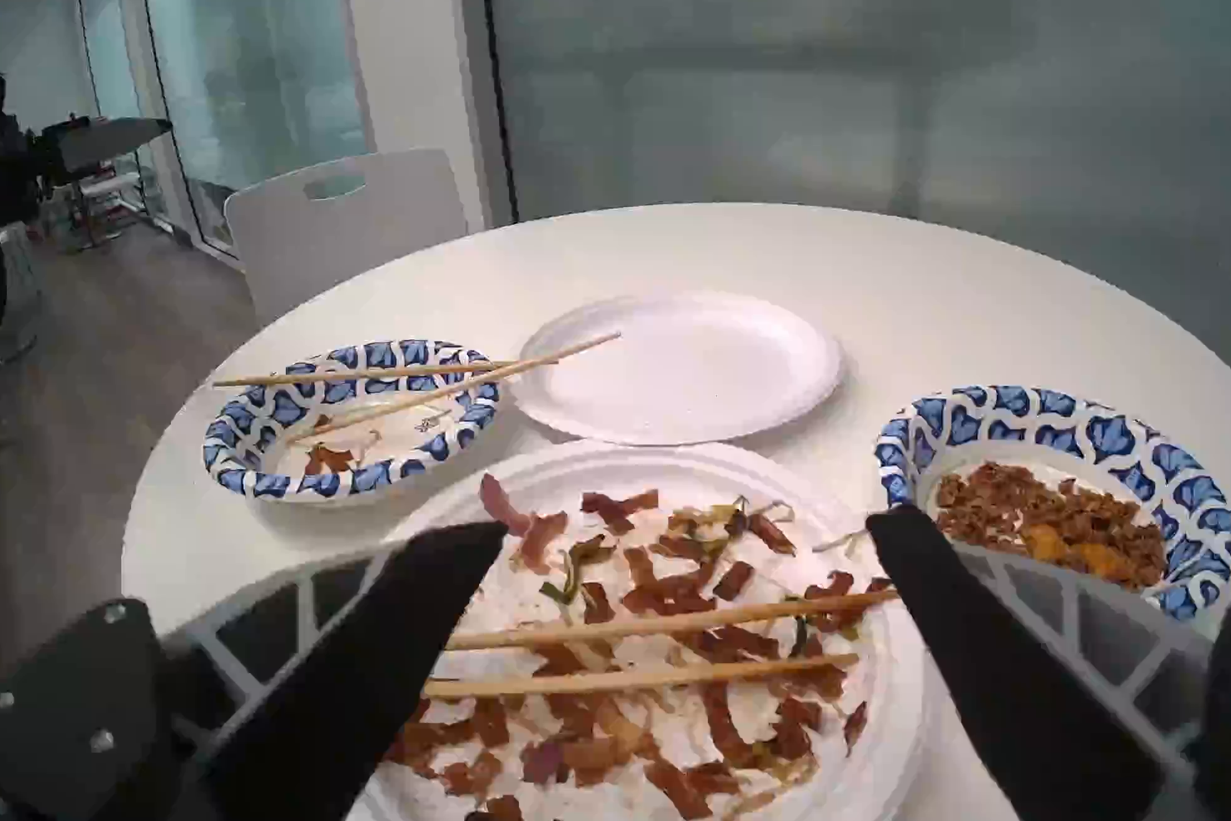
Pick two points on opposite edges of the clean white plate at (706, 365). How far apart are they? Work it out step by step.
Actual span ≈ 24.1 cm
Edge pixels: (516, 377), (841, 359)
Span in pixels = √((841 - 516)² + (377 - 359)²) = 325 px
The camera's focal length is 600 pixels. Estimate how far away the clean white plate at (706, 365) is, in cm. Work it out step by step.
Distance = focal length · actual span / span in pixels = 600 · 24.1 / 325 = 44.5 cm
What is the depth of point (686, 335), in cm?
52.9
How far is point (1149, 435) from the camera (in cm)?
31.1
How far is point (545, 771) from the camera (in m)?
0.210
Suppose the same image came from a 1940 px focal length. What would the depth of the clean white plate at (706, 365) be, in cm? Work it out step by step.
Distance = focal length · actual span / span in pixels = 1940 · 24.1 / 325 = 143.9 cm
